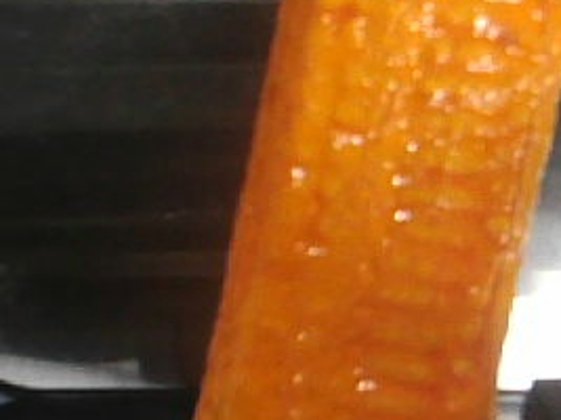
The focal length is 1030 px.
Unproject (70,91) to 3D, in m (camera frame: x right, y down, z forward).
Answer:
(-0.033, -0.019, 0.160)

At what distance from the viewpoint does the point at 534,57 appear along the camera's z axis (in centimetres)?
12.2

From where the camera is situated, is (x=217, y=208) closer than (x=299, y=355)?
No

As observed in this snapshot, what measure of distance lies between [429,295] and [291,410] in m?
0.022

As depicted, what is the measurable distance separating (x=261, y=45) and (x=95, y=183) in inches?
1.34

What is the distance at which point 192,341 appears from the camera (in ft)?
0.547

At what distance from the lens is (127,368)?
168mm

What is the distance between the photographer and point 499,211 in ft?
0.405

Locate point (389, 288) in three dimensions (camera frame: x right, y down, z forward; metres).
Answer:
(0.013, 0.009, 0.123)

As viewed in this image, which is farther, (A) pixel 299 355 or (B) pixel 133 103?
(B) pixel 133 103

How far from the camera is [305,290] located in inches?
4.86

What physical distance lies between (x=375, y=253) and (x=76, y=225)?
0.198 feet

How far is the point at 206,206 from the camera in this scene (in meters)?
0.163

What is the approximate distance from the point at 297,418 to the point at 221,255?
45 millimetres

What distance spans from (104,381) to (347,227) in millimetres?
64

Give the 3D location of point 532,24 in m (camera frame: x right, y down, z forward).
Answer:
(0.029, -0.022, 0.122)

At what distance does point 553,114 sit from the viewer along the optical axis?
126mm

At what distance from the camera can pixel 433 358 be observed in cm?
12.4

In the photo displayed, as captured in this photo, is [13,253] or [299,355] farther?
[13,253]

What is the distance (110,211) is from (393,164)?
0.059 meters

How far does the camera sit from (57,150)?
6.36 inches
